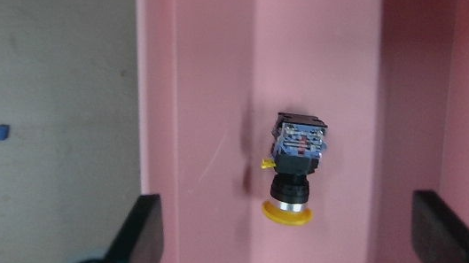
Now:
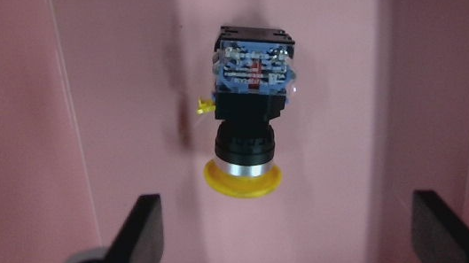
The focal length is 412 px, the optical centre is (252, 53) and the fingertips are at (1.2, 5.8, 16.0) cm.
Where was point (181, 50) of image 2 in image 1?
[251, 127]
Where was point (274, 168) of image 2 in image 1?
[306, 209]
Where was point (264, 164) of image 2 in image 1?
[302, 203]
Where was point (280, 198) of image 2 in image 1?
[308, 231]
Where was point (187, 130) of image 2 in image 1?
[249, 181]
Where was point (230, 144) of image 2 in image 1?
[283, 189]
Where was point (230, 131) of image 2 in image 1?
[283, 180]
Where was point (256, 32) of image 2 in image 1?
[302, 117]
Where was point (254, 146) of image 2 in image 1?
[298, 191]
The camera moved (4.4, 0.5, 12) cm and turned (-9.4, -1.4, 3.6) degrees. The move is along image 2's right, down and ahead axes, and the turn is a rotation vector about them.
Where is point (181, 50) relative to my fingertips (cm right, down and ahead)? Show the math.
In image 1: (251, 127)
Lens distortion: small
Corrected for the turn = (251, 127) rotated by (9.4, 1.4, -3.6) degrees = (263, 58)
Disparity in x = 263 - 181 = 82 px
Pixels from centre = 263 - 252 = 11 px
Depth = (focal length × move right - pixels from centre × move ahead) / disparity = (412 × 4.4 - 11 × 12) / 82 = (1812.8 - 132) / 82 = 1680.8 / 82 = 20.5 cm
Right of the camera = (x - centre x) × depth / focal length = (181 - 252) × 20.5 / 412 = -3.5 cm
Down from the camera = (y - centre y) × depth / focal length = (50 - 53) × 20.5 / 412 = -0.1 cm
Offset = (right, down, depth) - fingertips = (-3.5, -0.1, 20.5) - (1.2, 5.8, 16.0) = (-4.7, -5.9, 4.5) cm
If I closed now, would that point be between the fingertips? no
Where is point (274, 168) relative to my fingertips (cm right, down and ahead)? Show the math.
In image 1: (306, 209)
Lens distortion: small
Corrected for the turn = (306, 209) rotated by (9.4, 1.4, -3.6) degrees = (321, 132)
Disparity in x = 321 - 274 = 47 px
Pixels from centre = 321 - 252 = 69 px
Depth = (focal length × move right - pixels from centre × move ahead) / disparity = (412 × 4.4 - 69 × 12) / 47 = (1812.8 - 828) / 47 = 984.8 / 47 = 21.0 cm
Right of the camera = (x - centre x) × depth / focal length = (274 - 252) × 21.0 / 412 = 1.1 cm
Down from the camera = (y - centre y) × depth / focal length = (168 - 53) × 21.0 / 412 = 5.9 cm
Offset = (right, down, depth) - fingertips = (1.1, 5.9, 21.0) - (1.2, 5.8, 16.0) = (-0.1, 0.1, 5.0) cm
If I closed now, would that point be between the fingertips? no
